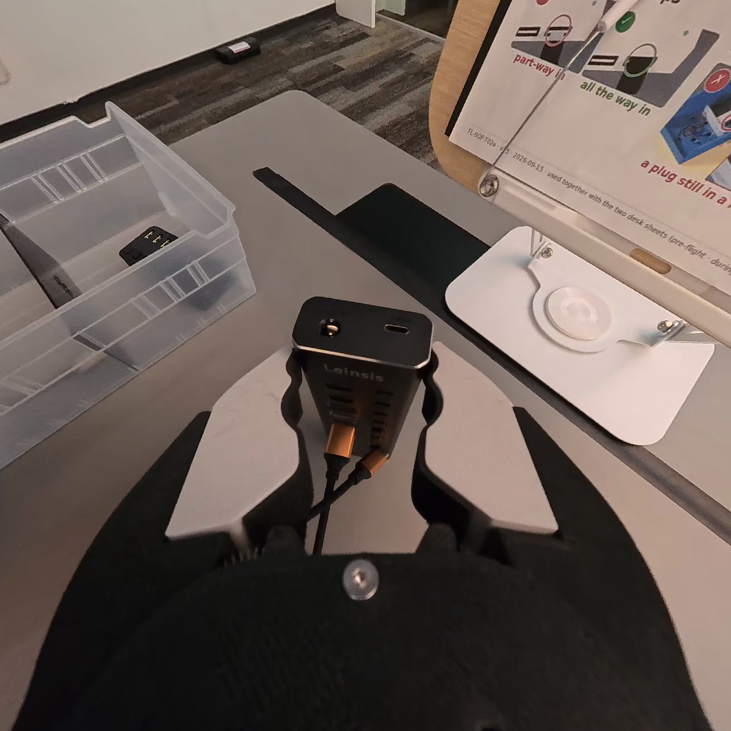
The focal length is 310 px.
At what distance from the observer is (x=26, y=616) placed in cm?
20.7

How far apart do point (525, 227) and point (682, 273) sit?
0.24 m

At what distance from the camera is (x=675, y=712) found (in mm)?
40

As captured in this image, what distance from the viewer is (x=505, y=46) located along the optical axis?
0.16m

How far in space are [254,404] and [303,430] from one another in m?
0.18

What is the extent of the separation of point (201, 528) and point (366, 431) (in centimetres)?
12.3

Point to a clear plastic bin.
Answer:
(221, 209)

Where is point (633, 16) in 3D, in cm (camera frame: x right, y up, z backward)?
(11.7, 15.2, -13.4)

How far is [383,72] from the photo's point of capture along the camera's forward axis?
2.04 meters

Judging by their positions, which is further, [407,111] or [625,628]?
[407,111]

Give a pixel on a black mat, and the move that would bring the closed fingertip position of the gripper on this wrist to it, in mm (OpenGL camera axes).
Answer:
(407,233), offset (51, 149, -219)

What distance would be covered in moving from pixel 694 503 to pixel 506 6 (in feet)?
1.16

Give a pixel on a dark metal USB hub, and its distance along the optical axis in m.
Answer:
(362, 336), 0.110 m

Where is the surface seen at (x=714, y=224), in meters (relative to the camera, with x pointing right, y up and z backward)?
(0.160, 0.065, -0.141)

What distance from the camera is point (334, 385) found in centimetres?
13.3

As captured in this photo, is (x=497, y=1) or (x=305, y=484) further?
(x=497, y=1)

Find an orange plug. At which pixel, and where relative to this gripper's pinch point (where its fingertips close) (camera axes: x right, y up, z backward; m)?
[340, 439], offset (-0.013, -0.049, -0.029)

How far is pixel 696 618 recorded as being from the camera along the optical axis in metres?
0.21

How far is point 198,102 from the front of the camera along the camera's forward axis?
186.9 centimetres

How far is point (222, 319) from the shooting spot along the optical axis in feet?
1.02

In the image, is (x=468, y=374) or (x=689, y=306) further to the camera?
(x=689, y=306)

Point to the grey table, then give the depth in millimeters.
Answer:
(296, 158), 424 millimeters
